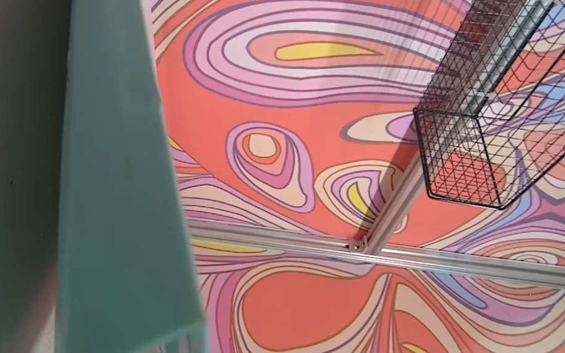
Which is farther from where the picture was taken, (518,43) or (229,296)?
(229,296)

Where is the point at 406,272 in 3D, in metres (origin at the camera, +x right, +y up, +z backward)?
(0.254, -0.193, -0.998)

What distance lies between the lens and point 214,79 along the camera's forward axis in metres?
0.639

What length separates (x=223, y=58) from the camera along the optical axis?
61.2 cm

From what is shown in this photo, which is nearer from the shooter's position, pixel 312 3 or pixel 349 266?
pixel 312 3

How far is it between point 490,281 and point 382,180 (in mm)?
366

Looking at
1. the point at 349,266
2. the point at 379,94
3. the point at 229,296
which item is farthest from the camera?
the point at 349,266

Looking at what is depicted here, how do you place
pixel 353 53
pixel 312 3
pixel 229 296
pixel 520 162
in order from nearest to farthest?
pixel 312 3
pixel 353 53
pixel 520 162
pixel 229 296

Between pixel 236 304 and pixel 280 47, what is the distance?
0.509 m

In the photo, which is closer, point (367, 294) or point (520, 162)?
point (520, 162)

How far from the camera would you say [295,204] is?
2.956 feet

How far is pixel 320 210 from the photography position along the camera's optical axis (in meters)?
0.917

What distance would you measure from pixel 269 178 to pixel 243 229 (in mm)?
175

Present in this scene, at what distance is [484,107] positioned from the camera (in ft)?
2.139

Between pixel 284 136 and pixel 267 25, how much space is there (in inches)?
8.53

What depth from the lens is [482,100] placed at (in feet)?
2.103

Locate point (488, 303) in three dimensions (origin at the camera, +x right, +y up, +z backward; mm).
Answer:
(408, -244, -991)

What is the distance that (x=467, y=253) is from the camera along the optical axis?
1.024 m

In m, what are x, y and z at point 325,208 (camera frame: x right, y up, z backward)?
(0.080, -0.061, -0.912)

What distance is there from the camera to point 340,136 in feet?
2.484

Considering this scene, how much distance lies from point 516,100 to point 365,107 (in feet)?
0.644

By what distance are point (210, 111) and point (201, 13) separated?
174 millimetres

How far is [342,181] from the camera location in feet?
2.774
